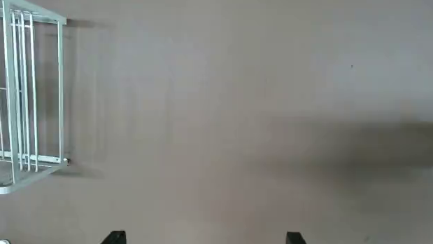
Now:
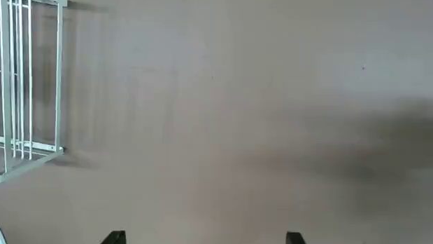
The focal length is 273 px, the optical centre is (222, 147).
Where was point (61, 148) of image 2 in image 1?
[65, 159]
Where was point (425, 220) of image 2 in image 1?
[425, 214]
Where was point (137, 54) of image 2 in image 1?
[135, 66]
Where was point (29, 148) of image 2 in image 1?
[34, 161]
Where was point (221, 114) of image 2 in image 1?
[218, 119]
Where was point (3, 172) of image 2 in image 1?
[11, 184]
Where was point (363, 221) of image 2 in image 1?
[364, 217]
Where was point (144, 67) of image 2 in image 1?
[142, 78]
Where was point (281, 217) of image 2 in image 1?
[282, 217]
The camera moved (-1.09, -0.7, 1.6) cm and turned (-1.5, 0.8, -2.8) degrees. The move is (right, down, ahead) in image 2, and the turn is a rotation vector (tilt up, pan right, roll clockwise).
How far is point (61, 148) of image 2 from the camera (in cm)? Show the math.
Same point in image 1: (65, 159)
Lens distortion: small
Corrected for the turn = (65, 159) rotated by (1.5, -0.8, 2.8) degrees = (60, 144)
Shift in y = 144 - 148 = -4 px, too small to triangulate
Depth by eye: about 59.5 cm
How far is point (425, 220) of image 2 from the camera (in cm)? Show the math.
Same point in image 1: (425, 214)
Lens distortion: small
Corrected for the turn = (425, 214) rotated by (1.5, -0.8, 2.8) degrees = (415, 215)
Shift in x = 415 - 425 = -10 px
Pixels from centre = 415 - 222 = 193 px
Depth = (focal length * move right - pixels from centre * move ahead) / shift = (273 * (-1.09) - 193 * 1.6) / (-10) = (-297.57 - 308.8) / (-10) = -606.37 / (-10) = 60.6 cm
